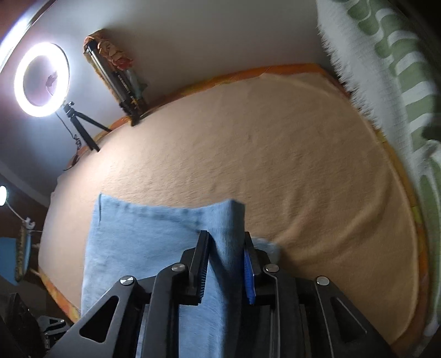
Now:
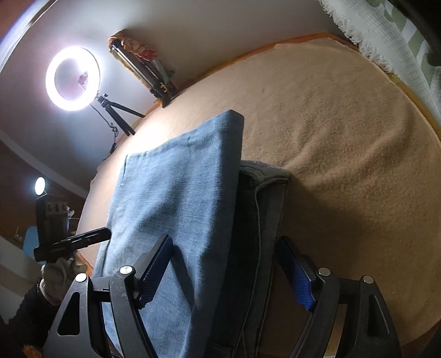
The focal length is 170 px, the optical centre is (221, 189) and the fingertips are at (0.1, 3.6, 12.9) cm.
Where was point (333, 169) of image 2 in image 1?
[317, 244]
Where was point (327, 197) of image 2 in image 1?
[310, 270]
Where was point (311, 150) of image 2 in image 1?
[300, 226]
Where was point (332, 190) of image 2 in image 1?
[314, 264]
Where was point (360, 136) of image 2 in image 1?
[343, 211]
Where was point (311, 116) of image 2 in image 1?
[301, 183]
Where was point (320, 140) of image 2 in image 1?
[309, 214]
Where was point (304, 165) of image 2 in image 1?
[293, 240]
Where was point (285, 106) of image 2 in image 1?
[275, 166]
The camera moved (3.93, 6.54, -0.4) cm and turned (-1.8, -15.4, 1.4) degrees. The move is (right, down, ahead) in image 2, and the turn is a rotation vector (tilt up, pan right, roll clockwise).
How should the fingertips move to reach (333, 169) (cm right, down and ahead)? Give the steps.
Same point in image 1: (317, 244)
Lens distortion: too large to triangulate
Estimated depth ~ 11.8 cm
Right of the camera ~ 9.3 cm
Down from the camera ~ -1.6 cm
Offset = (right, down, depth) - fingertips = (9.3, -1.6, 11.8) - (0.1, 3.6, 12.9) = (9.2, -5.2, -1.1) cm
Between the fingers? no
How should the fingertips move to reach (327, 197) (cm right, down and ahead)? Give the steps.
Same point in image 1: (310, 270)
Lens distortion: too large to triangulate
Estimated depth ~ 11.1 cm
Right of the camera ~ 8.1 cm
Down from the camera ~ 0.7 cm
Offset = (right, down, depth) - fingertips = (8.1, 0.7, 11.1) - (0.1, 3.6, 12.9) = (8.0, -2.9, -1.8) cm
Between the fingers? no
